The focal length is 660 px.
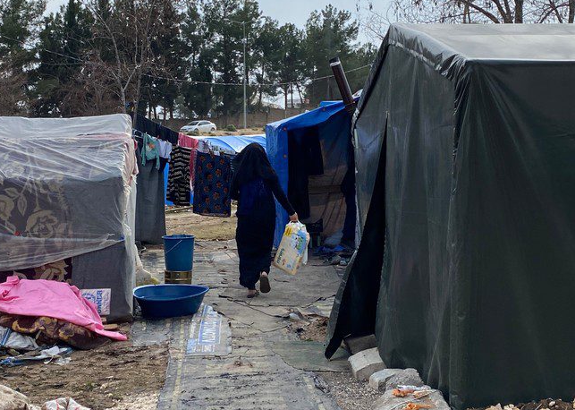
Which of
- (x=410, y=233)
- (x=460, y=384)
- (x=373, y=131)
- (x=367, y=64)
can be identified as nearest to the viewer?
(x=460, y=384)

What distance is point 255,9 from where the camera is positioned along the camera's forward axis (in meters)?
40.6

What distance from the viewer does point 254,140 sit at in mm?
16844

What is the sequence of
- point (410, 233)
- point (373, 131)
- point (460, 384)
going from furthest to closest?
point (373, 131), point (410, 233), point (460, 384)

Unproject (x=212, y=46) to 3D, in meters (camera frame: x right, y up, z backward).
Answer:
(-4.60, 9.66, -40.34)

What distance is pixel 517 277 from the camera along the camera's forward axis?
346cm

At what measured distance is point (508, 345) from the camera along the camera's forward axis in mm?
3482

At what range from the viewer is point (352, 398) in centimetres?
431

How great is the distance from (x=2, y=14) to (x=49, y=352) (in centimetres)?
3496

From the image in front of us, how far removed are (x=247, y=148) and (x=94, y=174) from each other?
1937mm

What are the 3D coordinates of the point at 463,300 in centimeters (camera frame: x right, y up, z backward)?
(90, -49, -343)

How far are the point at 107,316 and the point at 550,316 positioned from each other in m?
4.18

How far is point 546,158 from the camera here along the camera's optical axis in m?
3.49

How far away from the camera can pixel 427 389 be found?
368 cm

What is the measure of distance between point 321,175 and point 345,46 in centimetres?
3108

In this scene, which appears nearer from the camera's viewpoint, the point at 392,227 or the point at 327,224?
the point at 392,227

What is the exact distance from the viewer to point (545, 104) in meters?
3.49

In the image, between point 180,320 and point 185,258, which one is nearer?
point 180,320

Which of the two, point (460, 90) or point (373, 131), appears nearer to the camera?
point (460, 90)

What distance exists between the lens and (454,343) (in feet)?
11.4

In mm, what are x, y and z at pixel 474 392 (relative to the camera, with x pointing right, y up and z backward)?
(969, -972, -3471)

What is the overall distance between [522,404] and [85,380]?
3.02 metres

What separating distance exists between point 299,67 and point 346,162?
32385 millimetres
